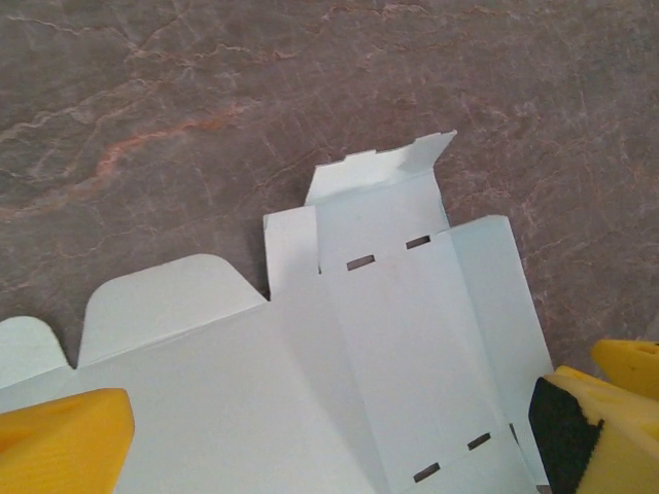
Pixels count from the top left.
Question: Find the depth of point [578, 163]. I need it in cm.
Answer: about 35.2 centimeters

Question: Taking 60 centimeters as the threshold, is point [358, 182] beyond it from the camera? Return a boolean.
Answer: false

Question: Which is more close to camera, point [489, 460] or point [307, 393]?
Answer: point [307, 393]

Question: So how far is point [41, 114] from point [578, 163] (cm)?
Answer: about 39.4 centimeters

Question: distance camera point [36, 343]
I need it in cm.
Answer: about 19.0 centimeters

Question: What's the camera's distance to point [304, 146] (cm)?
Answer: about 25.5 centimeters

Question: Need depth of point [41, 114] from the camera. I need it in cm.
Answer: about 20.2 centimeters

